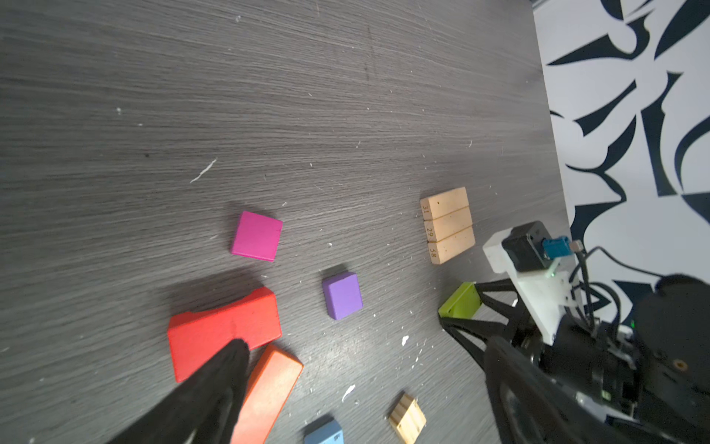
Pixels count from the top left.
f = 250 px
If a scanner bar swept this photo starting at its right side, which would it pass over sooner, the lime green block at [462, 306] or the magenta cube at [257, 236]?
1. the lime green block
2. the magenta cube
1

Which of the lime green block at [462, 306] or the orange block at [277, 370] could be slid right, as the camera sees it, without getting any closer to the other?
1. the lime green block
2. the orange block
1

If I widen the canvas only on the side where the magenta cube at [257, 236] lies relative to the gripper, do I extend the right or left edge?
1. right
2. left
2

